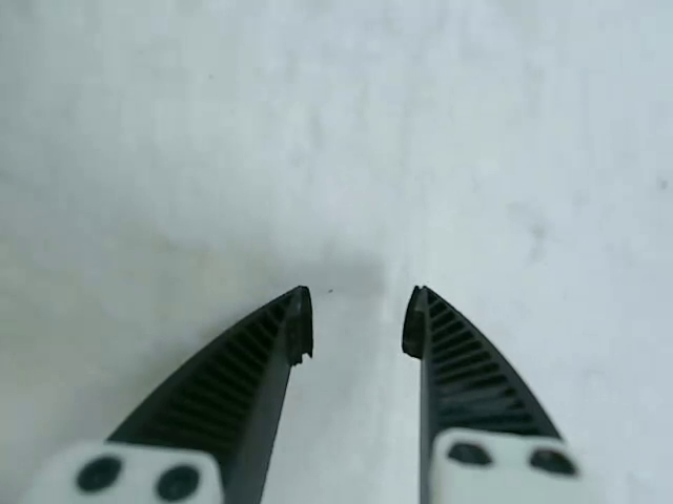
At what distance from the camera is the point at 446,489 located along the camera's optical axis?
0.072m

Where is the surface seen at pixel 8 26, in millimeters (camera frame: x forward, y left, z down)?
(119, 86, -57)

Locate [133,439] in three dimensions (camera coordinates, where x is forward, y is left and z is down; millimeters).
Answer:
(81, 36, 32)

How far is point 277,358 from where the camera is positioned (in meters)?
0.106

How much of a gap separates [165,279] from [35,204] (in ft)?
0.123

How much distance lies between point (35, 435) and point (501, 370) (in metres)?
0.121

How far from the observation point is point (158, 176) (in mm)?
130

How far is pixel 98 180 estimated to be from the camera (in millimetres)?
127

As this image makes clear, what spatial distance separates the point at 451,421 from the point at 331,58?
10.7 centimetres

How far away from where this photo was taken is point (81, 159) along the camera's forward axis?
4.95 inches

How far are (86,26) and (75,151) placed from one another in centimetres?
3.3

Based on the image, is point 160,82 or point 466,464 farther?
point 160,82

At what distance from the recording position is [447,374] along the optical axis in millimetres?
96

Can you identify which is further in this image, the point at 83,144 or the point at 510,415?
the point at 83,144

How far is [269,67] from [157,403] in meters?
0.096

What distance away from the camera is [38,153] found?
0.123 metres

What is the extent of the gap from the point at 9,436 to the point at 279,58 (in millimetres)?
127

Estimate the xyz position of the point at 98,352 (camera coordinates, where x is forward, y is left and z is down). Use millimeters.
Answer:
(129, 67, 27)

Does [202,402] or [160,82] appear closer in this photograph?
[202,402]

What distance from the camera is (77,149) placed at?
0.411 feet

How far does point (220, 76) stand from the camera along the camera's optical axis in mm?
133
